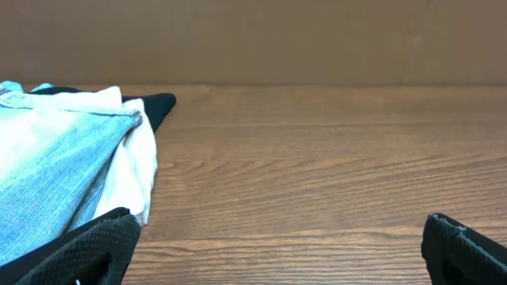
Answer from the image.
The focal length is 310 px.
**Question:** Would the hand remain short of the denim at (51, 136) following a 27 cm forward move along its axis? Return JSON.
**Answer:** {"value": false}

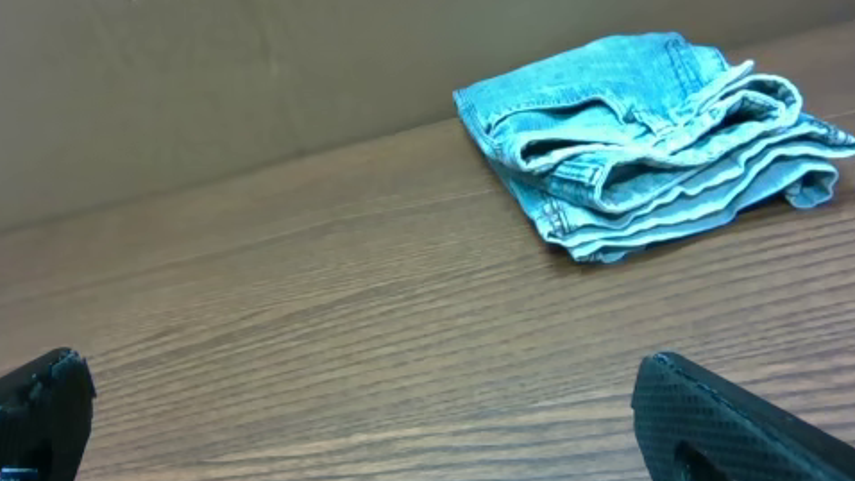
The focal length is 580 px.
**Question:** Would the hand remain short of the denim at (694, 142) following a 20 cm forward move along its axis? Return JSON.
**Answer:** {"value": true}

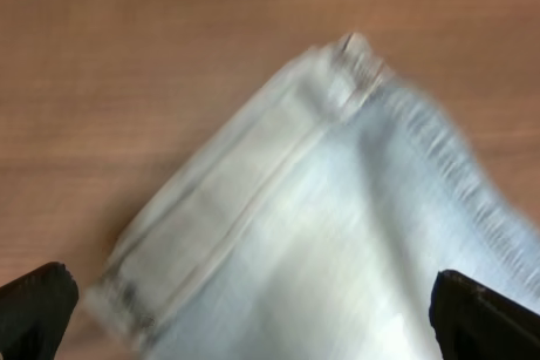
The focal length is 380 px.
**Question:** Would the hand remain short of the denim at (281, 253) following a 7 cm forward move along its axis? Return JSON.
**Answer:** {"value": true}

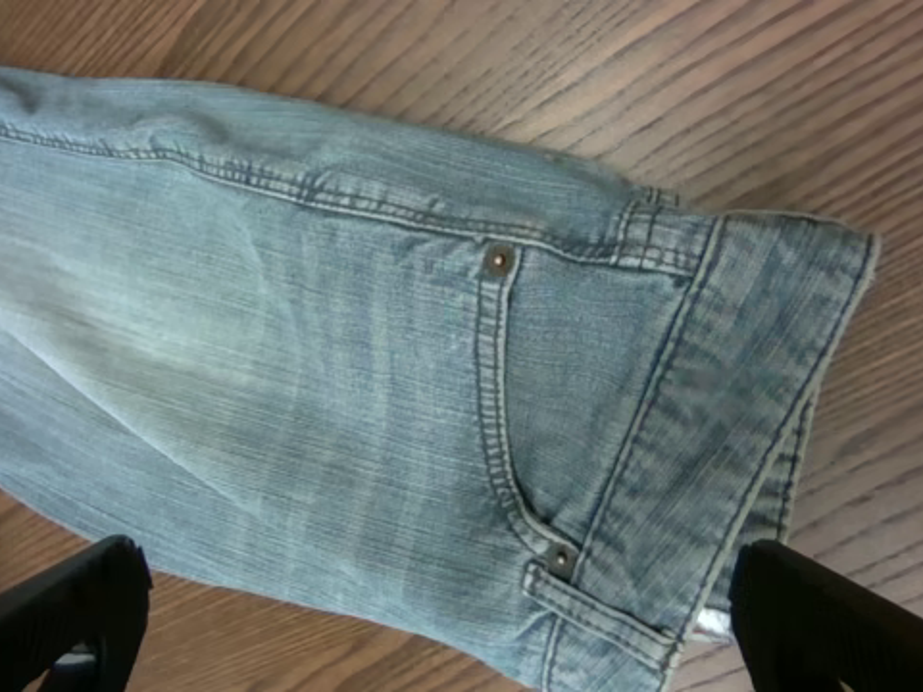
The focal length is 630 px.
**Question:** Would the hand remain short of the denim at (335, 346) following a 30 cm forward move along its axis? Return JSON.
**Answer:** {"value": false}

